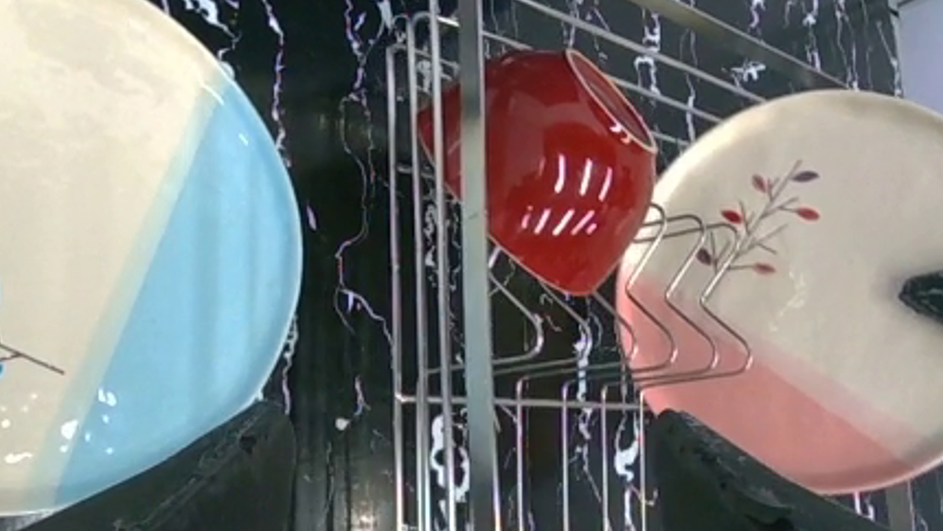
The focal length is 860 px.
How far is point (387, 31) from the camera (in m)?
0.442
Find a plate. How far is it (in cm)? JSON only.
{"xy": [42, 213], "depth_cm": 31.3}
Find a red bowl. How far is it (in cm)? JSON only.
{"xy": [569, 148], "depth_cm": 34.1}
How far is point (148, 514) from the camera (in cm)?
9.1
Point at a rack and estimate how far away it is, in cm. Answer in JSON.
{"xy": [516, 407], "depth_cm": 45.5}
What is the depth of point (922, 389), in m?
0.400
